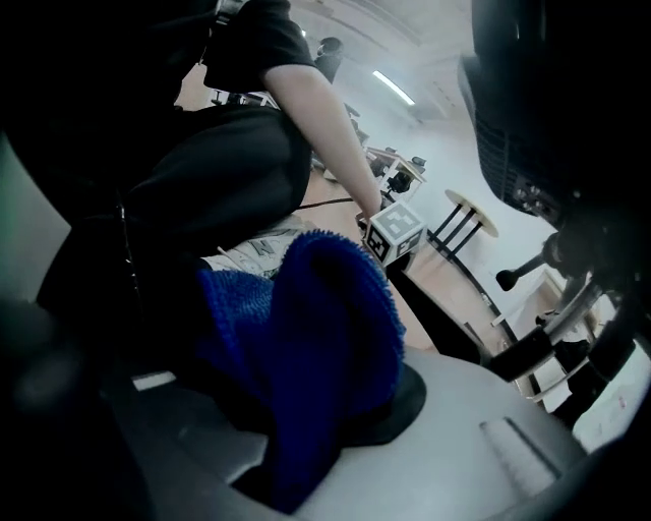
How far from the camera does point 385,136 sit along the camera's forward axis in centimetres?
337.1

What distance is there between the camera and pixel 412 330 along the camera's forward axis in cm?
36.0

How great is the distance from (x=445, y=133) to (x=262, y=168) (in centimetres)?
405.4

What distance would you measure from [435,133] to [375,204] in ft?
13.118

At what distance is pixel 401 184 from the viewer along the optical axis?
2.726m

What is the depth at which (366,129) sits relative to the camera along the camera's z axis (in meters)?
3.304

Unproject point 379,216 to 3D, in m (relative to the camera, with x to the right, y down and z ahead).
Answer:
(0.090, -0.063, 0.232)

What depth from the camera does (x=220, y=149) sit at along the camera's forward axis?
11.2 centimetres

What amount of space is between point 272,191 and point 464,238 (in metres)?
2.682

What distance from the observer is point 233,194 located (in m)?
0.150

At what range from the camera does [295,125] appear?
0.613 feet

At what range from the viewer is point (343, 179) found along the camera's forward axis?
0.829 feet

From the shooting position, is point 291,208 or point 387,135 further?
point 387,135

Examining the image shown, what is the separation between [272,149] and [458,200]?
2.636 meters

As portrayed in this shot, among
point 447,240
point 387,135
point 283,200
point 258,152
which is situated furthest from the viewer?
point 387,135

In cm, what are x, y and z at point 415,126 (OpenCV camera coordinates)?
(226.3, -317.7, 276.2)

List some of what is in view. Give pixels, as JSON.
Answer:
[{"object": "blue fuzzy cloth", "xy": [326, 327]}]

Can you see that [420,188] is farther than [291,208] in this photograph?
Yes
